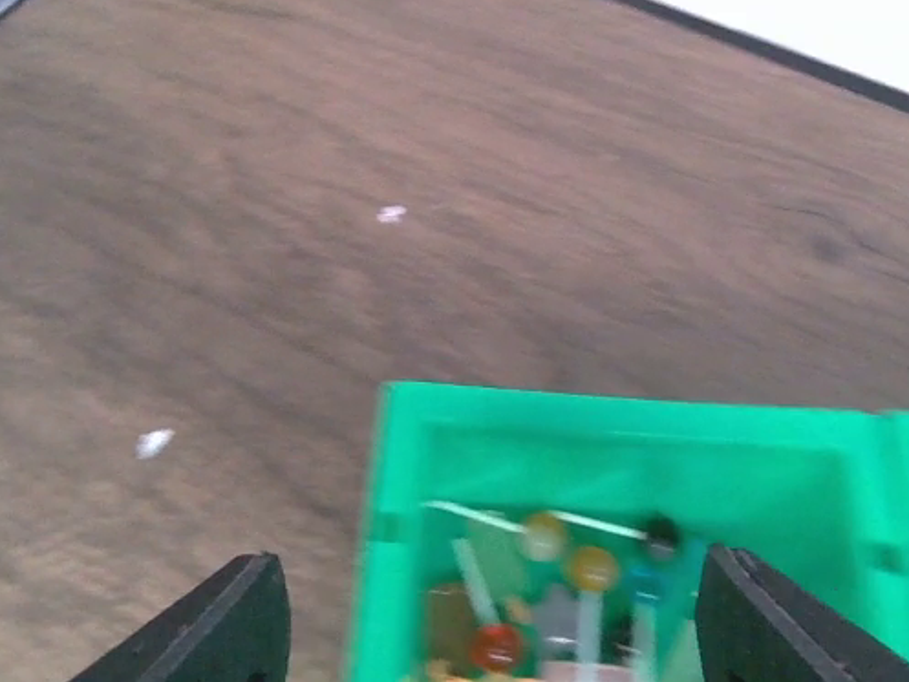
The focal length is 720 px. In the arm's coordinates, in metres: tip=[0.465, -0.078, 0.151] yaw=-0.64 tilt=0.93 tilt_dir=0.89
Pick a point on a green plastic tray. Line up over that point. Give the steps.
Green plastic tray: pixel (785, 483)
Spot straight below the gripper: (469, 660)
Offset right in the image ≈ 0.082 m
Offset up in the image ≈ 0.040 m
Image right, in the arm's axes = (cos(yaw), sin(yaw)) = (cos(-0.64), sin(-0.64)) = (0.802, -0.597)
Image up, in the arm's axes = (-sin(yaw), cos(yaw)) = (0.597, 0.802)
Move = offset right × image right + offset up × image up = 0.082 × (0.802, -0.597) + 0.040 × (0.597, 0.802) = (0.090, -0.017) m
Goal = tip + move = (0.465, -0.078) + (0.090, -0.017) = (0.555, -0.095) m
Distance to move = √(0.090² + (-0.017)²) = 0.092 m
Lined up to begin with (within 0.02 m)? 0.092 ≥ 0.02, so no
